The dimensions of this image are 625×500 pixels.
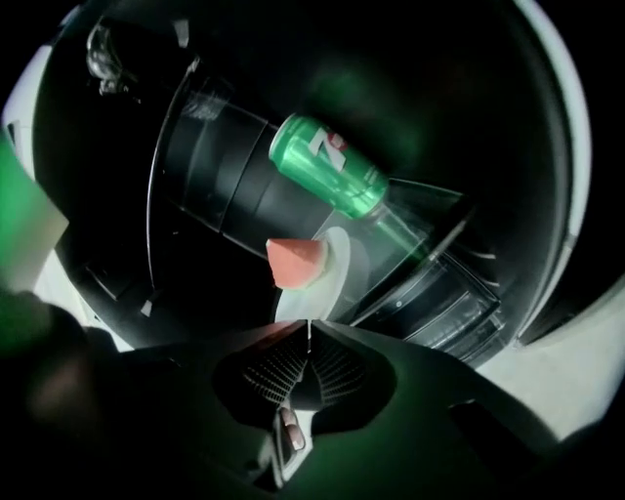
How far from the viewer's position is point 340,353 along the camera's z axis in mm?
74

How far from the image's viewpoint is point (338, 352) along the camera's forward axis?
76 mm

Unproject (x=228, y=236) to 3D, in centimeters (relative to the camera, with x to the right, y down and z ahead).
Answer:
(-20.1, -3.1, 33.2)

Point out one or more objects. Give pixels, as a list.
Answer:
- green can [328, 165]

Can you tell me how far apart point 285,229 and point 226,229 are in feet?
0.49

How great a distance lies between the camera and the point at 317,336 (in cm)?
9.6

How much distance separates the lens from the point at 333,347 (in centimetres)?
8.0

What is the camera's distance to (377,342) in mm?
68

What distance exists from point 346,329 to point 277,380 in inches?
2.16

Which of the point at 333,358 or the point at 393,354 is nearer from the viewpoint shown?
the point at 393,354

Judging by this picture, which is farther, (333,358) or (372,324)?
(372,324)

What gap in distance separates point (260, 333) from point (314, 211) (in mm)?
237

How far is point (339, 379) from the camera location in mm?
73

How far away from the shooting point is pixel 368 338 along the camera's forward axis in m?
0.07

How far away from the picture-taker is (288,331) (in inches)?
3.43

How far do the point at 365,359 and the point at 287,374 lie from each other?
58 millimetres

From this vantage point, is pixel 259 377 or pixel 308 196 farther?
pixel 308 196

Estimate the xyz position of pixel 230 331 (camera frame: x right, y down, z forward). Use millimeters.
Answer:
(-139, 144, 221)
